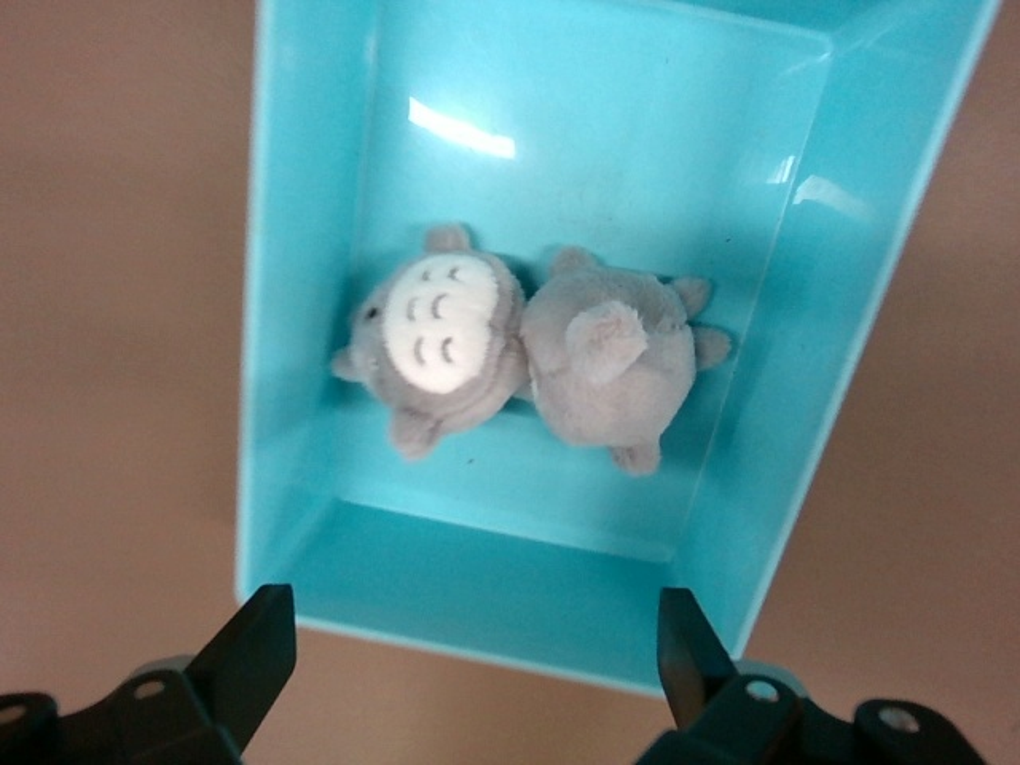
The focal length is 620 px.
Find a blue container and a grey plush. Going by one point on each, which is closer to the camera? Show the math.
Blue container: at (295, 289), depth ~ 28.3 cm
Grey plush: at (614, 365), depth ~ 25.1 cm
Depths: 25.1 < 28.3
Closer to the camera: grey plush
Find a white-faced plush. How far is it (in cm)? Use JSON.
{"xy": [440, 343], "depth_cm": 27.5}
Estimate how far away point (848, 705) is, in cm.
41.9
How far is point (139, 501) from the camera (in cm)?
40.1
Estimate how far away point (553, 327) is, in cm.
27.3
